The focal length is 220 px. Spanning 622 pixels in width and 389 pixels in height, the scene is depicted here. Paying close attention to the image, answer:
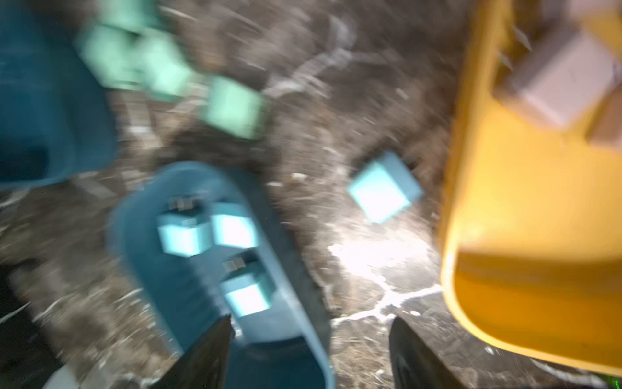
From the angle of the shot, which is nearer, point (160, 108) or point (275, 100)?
point (275, 100)

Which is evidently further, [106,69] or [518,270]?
[106,69]

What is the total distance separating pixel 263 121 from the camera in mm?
218

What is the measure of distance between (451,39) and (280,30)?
138mm

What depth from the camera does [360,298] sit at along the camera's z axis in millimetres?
237

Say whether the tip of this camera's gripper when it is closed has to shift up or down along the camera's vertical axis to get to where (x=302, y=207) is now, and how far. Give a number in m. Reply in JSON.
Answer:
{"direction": "up", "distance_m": 0.041}

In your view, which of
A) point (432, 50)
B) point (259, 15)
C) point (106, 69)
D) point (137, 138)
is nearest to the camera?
point (432, 50)

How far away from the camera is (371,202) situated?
0.603 ft

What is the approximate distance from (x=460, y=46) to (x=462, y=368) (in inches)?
10.94

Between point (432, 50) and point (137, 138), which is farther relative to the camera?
point (137, 138)

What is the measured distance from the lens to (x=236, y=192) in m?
0.18

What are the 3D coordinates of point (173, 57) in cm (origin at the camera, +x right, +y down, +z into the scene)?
(-12.7, -12.3, 20.6)

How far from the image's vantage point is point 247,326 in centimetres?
29.2

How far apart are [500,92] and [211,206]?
11.00 inches

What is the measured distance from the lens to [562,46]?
12.5 centimetres

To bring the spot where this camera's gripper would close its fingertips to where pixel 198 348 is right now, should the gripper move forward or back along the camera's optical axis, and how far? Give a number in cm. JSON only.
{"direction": "back", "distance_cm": 2.3}

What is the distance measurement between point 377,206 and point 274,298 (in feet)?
0.55

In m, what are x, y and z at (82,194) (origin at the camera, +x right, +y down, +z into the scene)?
(-0.337, -0.005, 0.325)

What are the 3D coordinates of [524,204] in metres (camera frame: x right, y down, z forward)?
(0.172, 0.005, 0.172)

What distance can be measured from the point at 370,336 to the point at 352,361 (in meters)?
0.04

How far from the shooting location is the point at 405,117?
18.3cm

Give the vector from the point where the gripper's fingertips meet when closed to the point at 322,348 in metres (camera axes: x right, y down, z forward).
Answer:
(0.011, 0.068, 0.089)

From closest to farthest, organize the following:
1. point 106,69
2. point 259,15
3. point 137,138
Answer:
point 259,15 → point 106,69 → point 137,138

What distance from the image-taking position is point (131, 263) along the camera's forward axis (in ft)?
0.71

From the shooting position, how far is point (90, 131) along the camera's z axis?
0.745 feet

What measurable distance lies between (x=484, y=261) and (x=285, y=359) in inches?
9.60

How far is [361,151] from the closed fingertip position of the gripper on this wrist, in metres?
0.15
